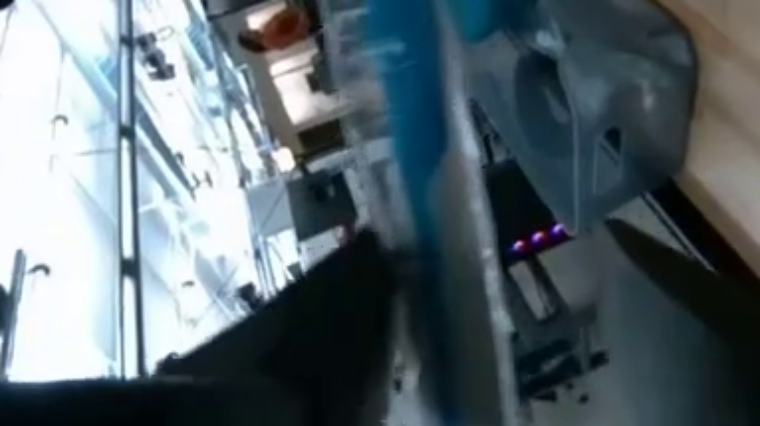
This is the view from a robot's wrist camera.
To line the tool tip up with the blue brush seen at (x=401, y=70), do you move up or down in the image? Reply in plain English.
To point straight at the blue brush seen at (x=401, y=70), the robot's hand shifts in its camera picture up.
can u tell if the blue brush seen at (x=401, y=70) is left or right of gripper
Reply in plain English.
The blue brush seen at (x=401, y=70) is positioned to the gripper's left.
